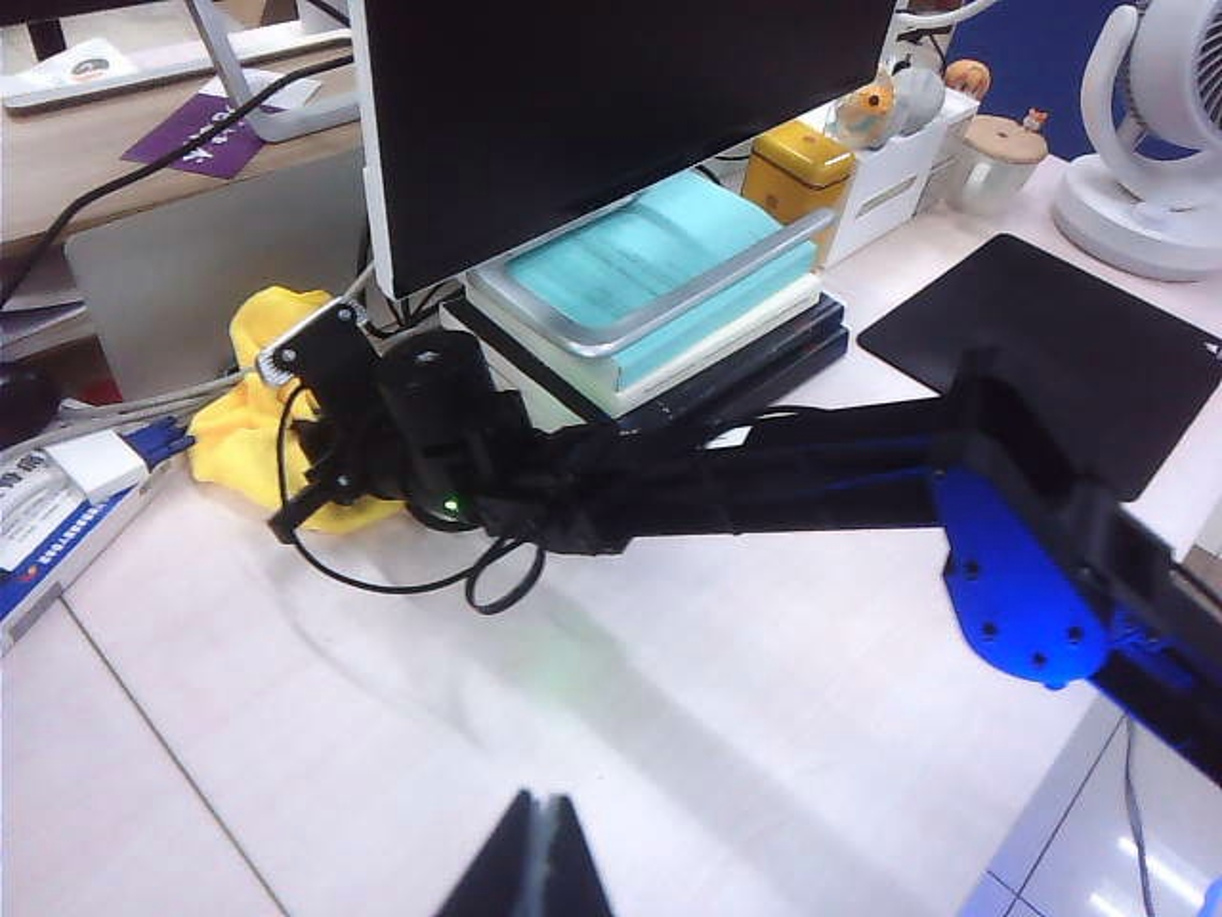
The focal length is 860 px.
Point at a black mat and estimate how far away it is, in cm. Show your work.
Position in the image: (1041, 354)
Edges: (934, 281), (1186, 429)
Span in the image = √((1186 - 934)² + (429 - 281)²) = 292 px
Real span ≈ 27.1 cm
Distance = focal length × real span / span in the image = 860 × 27.1 / 292 = 79.8 cm
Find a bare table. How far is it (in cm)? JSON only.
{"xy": [764, 671], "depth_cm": 56.0}
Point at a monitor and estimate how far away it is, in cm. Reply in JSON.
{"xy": [613, 94], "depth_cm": 53.0}
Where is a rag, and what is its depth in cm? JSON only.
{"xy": [249, 430], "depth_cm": 60.2}
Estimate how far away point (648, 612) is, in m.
0.58
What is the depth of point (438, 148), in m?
0.45
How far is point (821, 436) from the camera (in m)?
0.38
